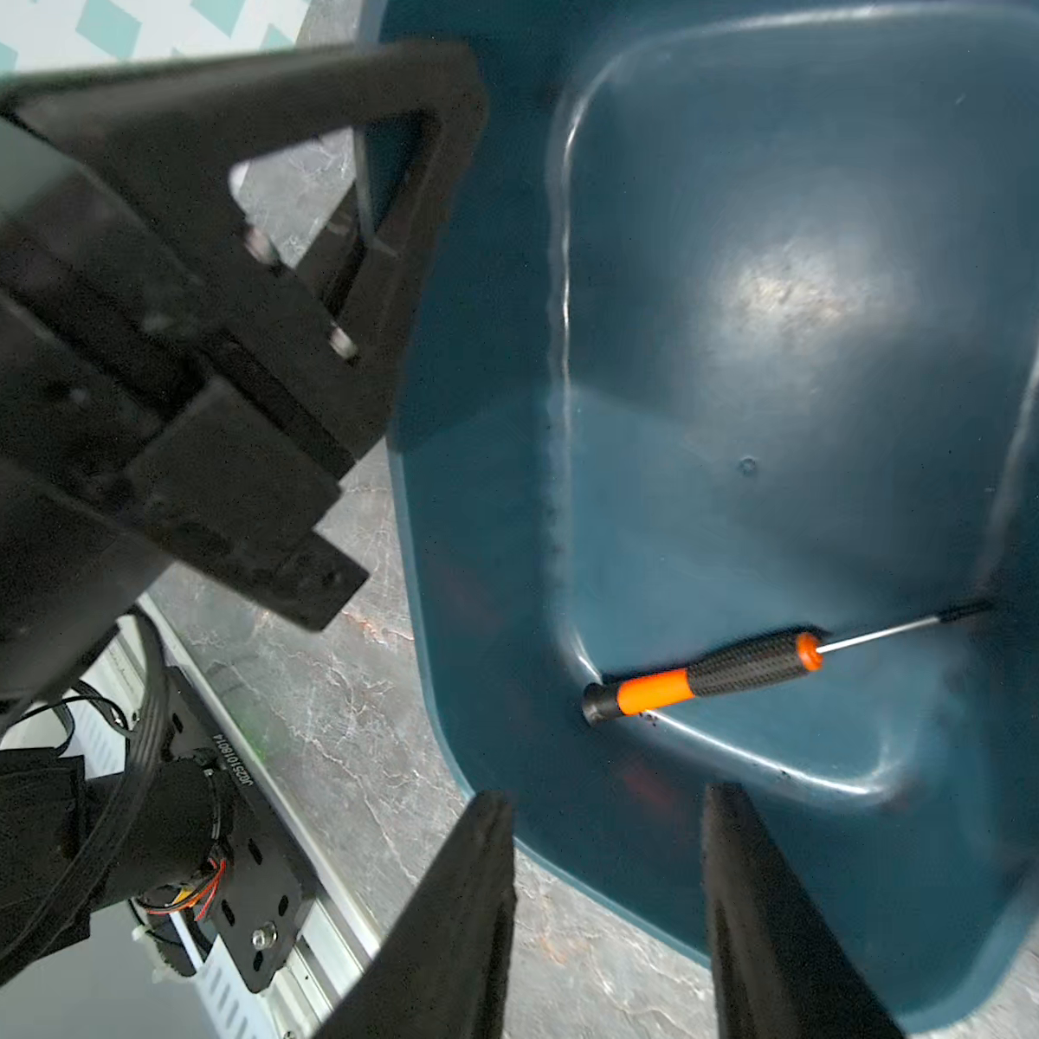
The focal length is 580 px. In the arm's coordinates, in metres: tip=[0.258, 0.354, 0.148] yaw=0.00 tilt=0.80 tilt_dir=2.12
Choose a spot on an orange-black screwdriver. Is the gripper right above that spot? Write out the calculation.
Orange-black screwdriver: pixel (712, 669)
Spot straight below the gripper: (774, 726)
Error right in the image: about -0.017 m
Error up in the image: about 0.018 m
Image right, in the arm's axes = (cos(yaw), sin(yaw)) = (cos(0.00), sin(0.00)) = (1.000, 0.000)
Image up, in the arm's axes = (-sin(yaw), cos(yaw)) = (0.000, 1.000)
Move = error right * image right + error up * image up = -0.017 * (1.000, 0.000) + 0.018 * (0.000, 1.000) = (-0.017, 0.018) m
Goal = tip + move = (0.258, 0.354) + (-0.017, 0.018) = (0.241, 0.372) m
Length of the move = sqrt((-0.017)^2 + 0.018^2) = 0.025 m
Lined up (within 0.02 m)? 0.025 >= 0.02, so no
